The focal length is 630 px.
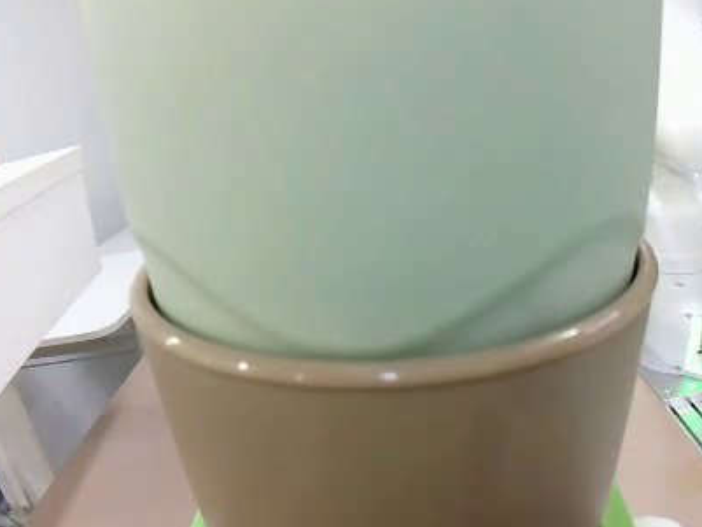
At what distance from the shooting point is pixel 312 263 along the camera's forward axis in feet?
0.212

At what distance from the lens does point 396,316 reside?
6.6cm

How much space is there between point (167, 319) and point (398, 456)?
0.034 m

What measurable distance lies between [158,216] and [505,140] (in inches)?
1.56

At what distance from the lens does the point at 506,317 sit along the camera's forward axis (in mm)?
68

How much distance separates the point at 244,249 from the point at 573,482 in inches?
2.06

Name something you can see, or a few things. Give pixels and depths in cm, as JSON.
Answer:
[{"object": "tan cup", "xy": [398, 503], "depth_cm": 7.1}, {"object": "mint cup", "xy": [379, 83], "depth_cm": 5.7}]

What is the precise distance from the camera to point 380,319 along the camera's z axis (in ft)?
0.217

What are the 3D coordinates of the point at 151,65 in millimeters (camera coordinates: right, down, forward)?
(-21, -21, 64)

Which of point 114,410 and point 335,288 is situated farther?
point 114,410

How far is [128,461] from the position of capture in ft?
1.957

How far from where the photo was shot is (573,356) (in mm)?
68

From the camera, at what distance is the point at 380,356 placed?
0.224ft

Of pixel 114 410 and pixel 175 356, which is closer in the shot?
pixel 175 356

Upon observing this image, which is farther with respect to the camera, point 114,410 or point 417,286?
point 114,410

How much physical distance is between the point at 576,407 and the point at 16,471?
1.774 meters

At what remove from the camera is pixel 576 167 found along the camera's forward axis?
64 millimetres

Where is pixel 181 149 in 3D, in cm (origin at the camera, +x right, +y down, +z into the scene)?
(-1.8, -1.2, 6.5)
